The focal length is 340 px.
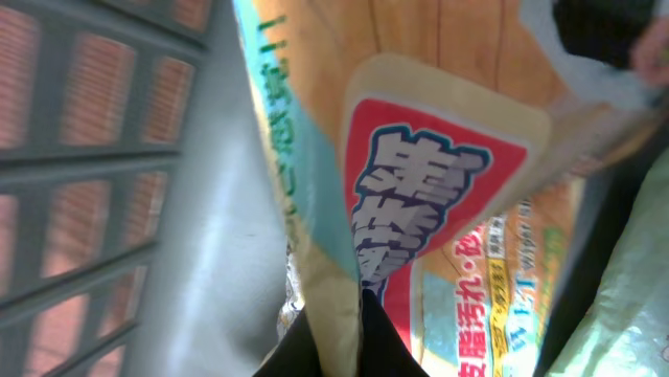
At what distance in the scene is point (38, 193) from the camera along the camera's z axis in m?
0.07

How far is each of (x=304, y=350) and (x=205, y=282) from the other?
0.291 ft

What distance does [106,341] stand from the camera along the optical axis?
0.12 meters

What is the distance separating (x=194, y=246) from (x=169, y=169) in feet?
0.12

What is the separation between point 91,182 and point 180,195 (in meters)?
0.04

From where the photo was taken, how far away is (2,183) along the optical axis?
0.224ft

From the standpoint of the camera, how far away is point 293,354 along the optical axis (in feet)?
0.20

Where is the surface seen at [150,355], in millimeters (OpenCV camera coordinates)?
(-81, 72, 145)

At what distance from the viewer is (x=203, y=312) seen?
142 mm

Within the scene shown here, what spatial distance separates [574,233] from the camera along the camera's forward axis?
0.398ft

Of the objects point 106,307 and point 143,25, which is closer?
point 143,25

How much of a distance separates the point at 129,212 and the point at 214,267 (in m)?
0.04

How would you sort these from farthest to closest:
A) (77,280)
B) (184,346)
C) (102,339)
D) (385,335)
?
1. (184,346)
2. (102,339)
3. (77,280)
4. (385,335)

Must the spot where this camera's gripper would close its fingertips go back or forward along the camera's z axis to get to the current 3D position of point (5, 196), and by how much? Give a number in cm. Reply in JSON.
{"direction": "back", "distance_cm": 2.6}

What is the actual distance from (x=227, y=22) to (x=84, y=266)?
84mm

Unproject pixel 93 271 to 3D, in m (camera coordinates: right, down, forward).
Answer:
(-0.072, 0.024, 0.099)

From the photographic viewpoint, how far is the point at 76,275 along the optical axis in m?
0.09

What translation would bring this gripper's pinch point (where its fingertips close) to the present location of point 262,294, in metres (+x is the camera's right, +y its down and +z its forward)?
(-0.029, 0.009, 0.042)

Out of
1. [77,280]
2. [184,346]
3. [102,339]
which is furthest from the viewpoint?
[184,346]

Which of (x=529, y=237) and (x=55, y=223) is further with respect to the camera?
(x=529, y=237)

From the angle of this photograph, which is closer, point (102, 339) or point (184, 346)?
point (102, 339)

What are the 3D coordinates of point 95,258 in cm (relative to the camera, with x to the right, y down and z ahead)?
(-7.0, 2.0, 9.8)

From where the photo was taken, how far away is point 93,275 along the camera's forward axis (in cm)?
10.0

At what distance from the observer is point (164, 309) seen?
0.455ft

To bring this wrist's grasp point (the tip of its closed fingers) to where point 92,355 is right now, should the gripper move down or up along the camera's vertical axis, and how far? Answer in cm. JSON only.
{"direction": "down", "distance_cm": 2.3}

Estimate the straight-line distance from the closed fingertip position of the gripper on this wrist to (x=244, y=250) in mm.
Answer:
53

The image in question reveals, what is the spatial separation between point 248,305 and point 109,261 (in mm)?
55
